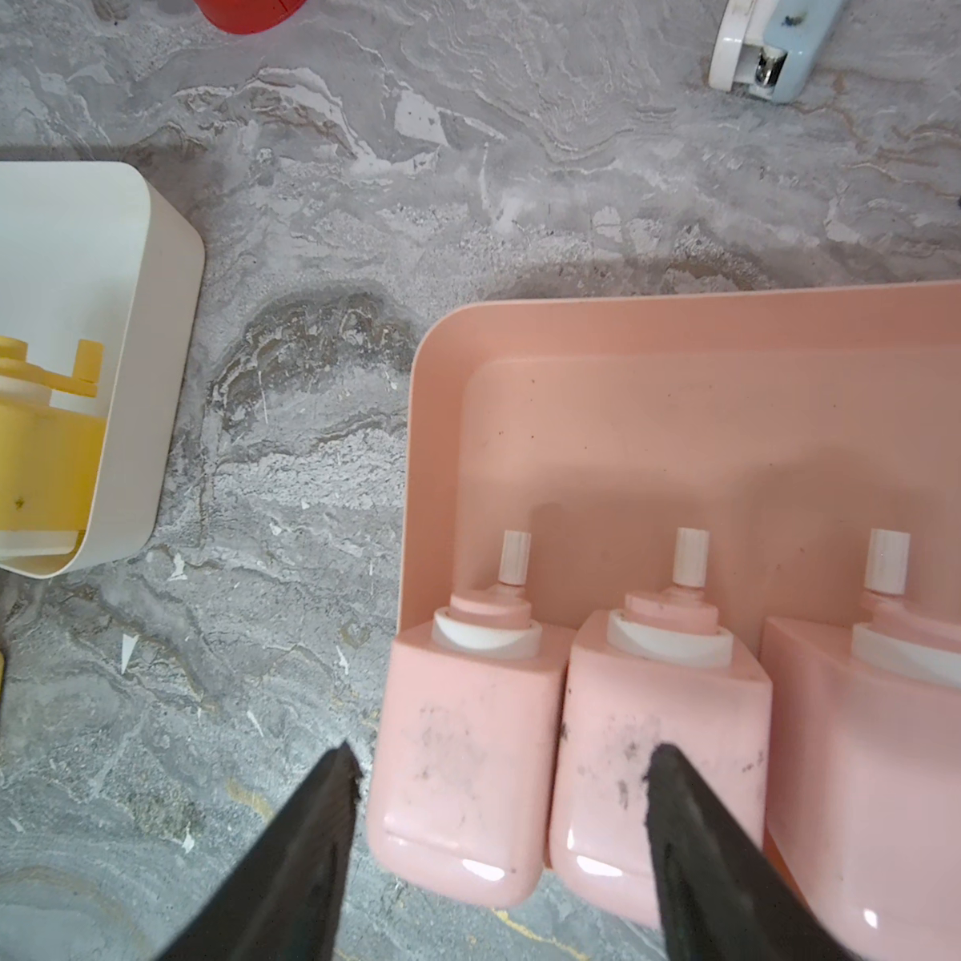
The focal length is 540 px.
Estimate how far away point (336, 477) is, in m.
0.259
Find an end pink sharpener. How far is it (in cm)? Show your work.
Pixel: (474, 675)
Edge pixels: (383, 704), (558, 725)
Size in the image = sqrt((558 - 383)^2 + (725 - 704)^2) = 176 px
Physical size: about 5.1 cm
Distance from the camera = focal length * physical size / size in the image = 540 * 5.1 / 176 = 15.6 cm
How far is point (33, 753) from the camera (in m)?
0.290
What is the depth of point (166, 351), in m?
0.271
